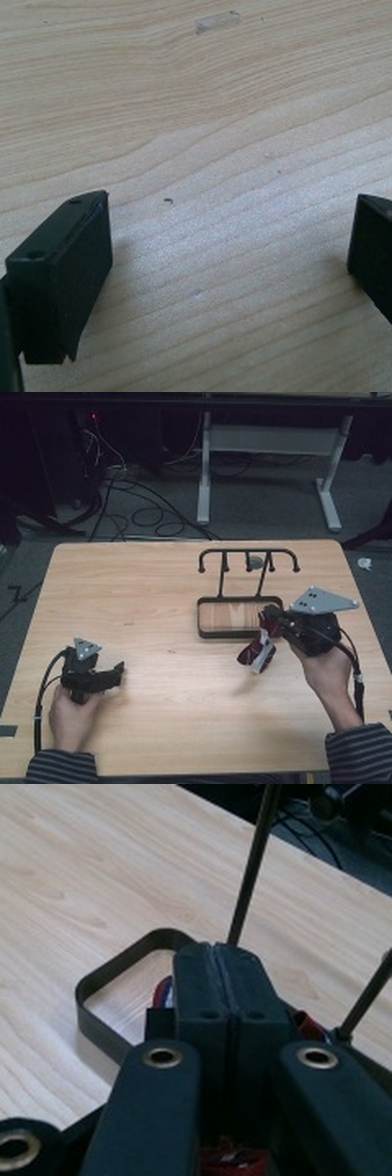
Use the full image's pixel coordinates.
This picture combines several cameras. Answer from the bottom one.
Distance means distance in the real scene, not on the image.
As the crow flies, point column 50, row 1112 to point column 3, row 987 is 0.101 meters.
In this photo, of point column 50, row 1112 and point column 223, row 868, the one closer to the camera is point column 50, row 1112.
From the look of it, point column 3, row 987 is 0.318 meters from the camera.
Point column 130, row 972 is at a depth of 0.331 meters.
